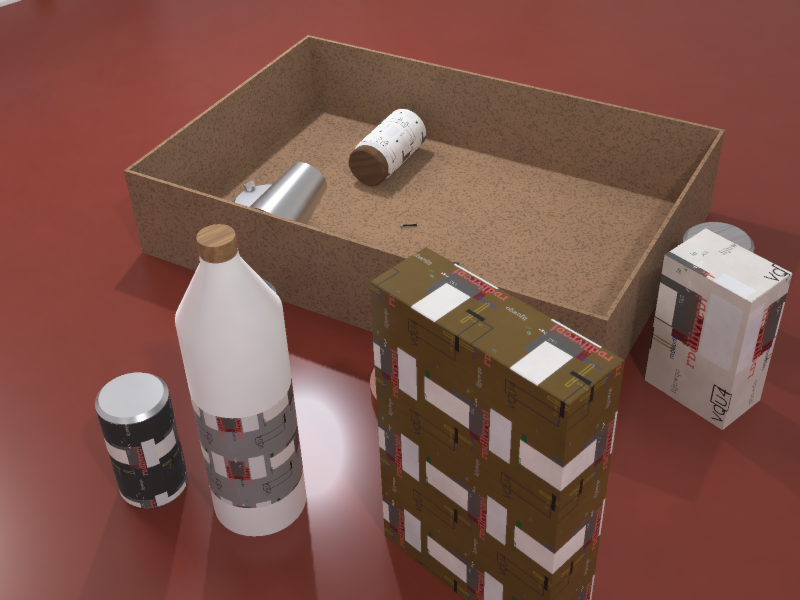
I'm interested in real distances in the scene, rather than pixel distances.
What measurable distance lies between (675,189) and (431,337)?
706 mm

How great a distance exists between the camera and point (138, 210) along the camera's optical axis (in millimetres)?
1298

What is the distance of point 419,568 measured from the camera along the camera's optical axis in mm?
962

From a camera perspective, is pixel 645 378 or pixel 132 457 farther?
pixel 645 378

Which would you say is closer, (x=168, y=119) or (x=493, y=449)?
(x=493, y=449)

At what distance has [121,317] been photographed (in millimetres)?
1246

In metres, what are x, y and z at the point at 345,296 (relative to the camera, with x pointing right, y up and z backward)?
(-0.061, 0.004, -1.202)

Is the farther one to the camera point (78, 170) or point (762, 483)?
point (78, 170)

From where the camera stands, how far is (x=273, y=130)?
1521 millimetres

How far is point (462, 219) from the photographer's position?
137.4 centimetres

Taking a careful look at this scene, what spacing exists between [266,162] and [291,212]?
0.825ft

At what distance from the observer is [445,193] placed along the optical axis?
142.1 cm

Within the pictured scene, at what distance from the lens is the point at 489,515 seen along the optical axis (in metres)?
0.835

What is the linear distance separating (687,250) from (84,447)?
63.0cm

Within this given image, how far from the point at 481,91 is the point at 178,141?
1.331 ft

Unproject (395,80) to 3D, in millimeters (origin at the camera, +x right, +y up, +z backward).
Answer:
(-6, 306, -1499)

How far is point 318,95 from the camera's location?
1585mm
